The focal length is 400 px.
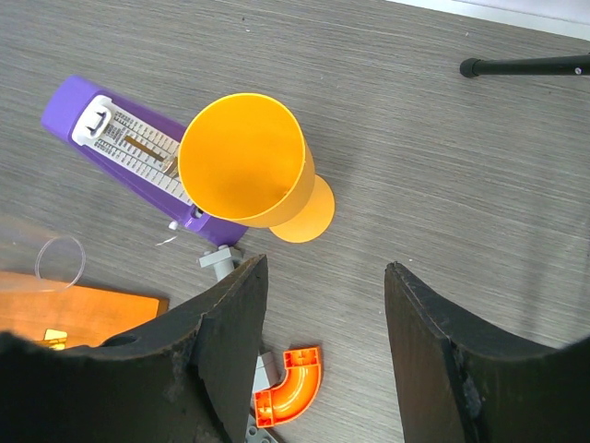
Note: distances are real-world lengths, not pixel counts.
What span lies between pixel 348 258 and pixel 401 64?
215 millimetres

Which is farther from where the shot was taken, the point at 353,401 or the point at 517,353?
the point at 353,401

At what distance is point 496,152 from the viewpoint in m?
0.376

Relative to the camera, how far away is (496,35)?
398 mm

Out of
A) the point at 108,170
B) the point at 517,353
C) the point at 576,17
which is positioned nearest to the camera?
the point at 517,353

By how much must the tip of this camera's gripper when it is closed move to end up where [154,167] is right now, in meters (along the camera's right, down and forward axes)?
(-0.110, -0.056, 0.145)

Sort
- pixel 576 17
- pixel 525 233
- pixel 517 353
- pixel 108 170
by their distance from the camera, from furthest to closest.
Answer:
pixel 576 17
pixel 525 233
pixel 108 170
pixel 517 353

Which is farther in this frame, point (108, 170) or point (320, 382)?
point (320, 382)

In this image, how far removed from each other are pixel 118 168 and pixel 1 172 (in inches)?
12.81

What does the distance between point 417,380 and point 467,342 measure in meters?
0.024

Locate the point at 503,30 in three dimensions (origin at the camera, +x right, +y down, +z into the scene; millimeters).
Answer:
(219, -200, 397)

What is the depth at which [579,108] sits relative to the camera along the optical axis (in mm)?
365

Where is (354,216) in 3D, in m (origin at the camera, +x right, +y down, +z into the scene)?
(0.061, -0.005, 0.398)

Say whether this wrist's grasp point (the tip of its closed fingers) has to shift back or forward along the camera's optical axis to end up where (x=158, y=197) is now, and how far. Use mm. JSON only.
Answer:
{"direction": "forward", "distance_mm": 176}

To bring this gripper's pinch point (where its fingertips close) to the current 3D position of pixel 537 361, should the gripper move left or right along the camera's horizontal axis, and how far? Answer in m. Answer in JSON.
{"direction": "right", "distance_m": 0.016}

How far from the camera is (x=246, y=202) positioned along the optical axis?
1.064 feet

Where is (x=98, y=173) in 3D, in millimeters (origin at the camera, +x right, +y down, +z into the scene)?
(-225, -56, 477)

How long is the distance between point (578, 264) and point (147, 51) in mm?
522

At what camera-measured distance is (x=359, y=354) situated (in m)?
0.373

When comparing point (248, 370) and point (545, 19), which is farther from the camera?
point (545, 19)

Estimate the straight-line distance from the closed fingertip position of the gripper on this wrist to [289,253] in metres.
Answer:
0.259

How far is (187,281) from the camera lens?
42.7cm

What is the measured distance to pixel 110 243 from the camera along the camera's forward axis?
0.457 metres

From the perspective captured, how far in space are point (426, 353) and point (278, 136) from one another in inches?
9.38

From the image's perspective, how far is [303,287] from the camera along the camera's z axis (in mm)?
397

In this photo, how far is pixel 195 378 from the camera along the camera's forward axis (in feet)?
0.240

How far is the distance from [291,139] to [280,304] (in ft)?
0.586
